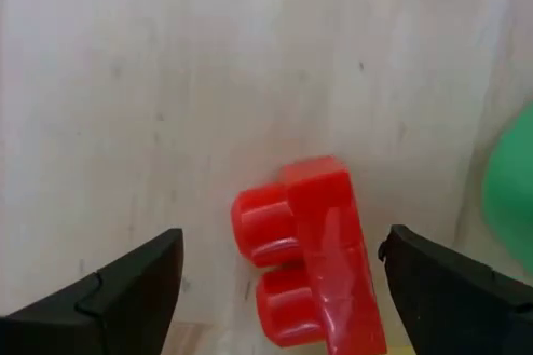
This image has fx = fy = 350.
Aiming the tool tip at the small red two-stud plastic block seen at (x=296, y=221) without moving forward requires 0.4 centimetres to the right and 0.8 centimetres up.
